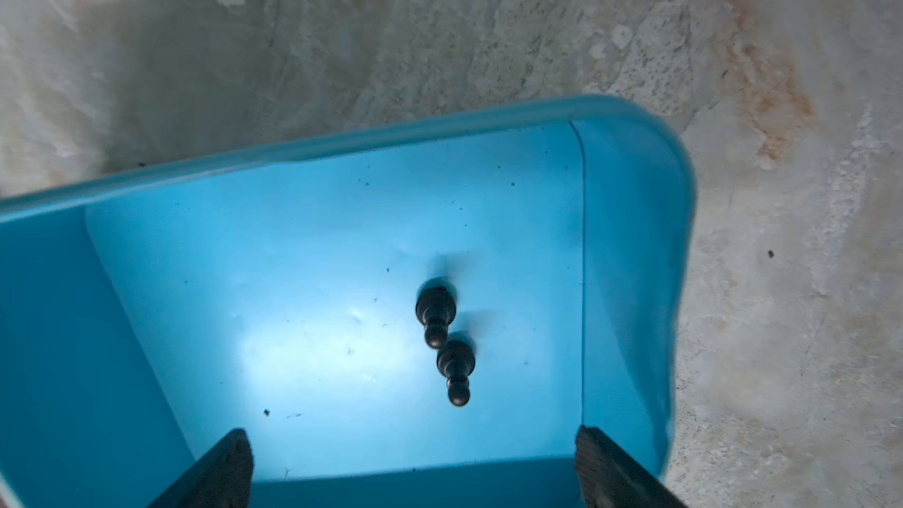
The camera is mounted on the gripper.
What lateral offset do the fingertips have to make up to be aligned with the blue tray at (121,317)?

Left: 11.6 cm

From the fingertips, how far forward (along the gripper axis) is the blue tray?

5.6 cm

